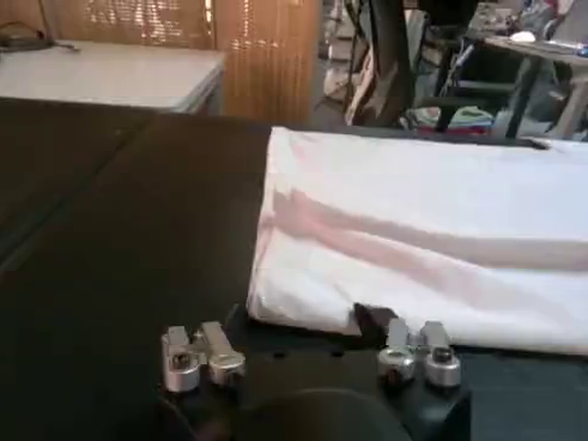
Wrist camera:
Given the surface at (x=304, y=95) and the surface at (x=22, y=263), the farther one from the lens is the surface at (x=304, y=95).
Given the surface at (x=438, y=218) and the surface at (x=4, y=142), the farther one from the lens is the surface at (x=4, y=142).
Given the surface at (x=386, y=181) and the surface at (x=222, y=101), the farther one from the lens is the surface at (x=222, y=101).
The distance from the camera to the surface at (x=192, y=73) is 796 mm.
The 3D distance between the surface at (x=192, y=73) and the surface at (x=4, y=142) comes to 449 mm.
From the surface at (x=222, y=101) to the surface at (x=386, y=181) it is 819 mm.
